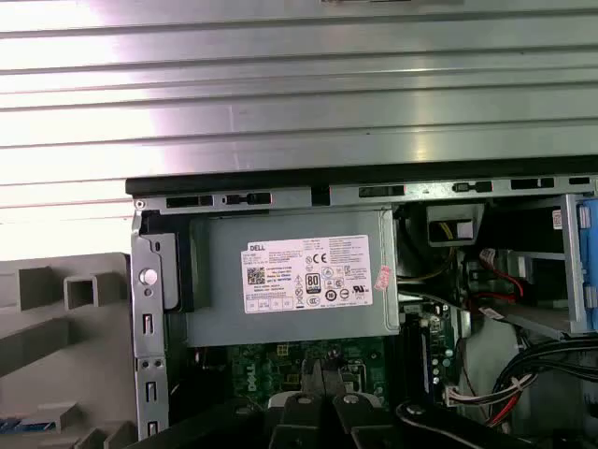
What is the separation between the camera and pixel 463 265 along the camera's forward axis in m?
0.374

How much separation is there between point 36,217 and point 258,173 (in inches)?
11.54

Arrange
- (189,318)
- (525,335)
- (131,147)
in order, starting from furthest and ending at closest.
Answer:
(131,147)
(525,335)
(189,318)

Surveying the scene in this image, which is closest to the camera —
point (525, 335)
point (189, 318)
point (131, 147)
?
point (189, 318)

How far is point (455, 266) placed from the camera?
376 millimetres

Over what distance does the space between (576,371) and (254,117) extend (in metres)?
0.360

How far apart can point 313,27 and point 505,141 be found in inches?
9.26

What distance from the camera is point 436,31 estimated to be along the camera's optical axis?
0.389 meters

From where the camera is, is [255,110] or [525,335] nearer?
[525,335]

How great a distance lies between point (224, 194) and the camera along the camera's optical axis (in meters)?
0.215

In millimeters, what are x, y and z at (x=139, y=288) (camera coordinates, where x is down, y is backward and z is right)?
(33, -208, -89)

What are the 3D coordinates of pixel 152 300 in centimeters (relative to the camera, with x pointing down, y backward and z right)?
(4.0, -20.8, -8.2)

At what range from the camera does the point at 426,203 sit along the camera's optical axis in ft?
0.737

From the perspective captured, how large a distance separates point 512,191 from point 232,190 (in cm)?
16.6

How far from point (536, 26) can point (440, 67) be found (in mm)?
114

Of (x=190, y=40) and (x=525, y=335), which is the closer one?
(x=525, y=335)

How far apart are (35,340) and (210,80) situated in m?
0.295

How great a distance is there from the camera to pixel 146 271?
209 mm

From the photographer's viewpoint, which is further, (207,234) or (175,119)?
(175,119)

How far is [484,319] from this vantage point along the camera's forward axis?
0.382m

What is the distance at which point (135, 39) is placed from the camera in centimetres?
38.2

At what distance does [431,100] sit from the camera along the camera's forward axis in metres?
0.388

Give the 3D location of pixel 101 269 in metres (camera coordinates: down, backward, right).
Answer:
(0.040, -0.370, -0.197)
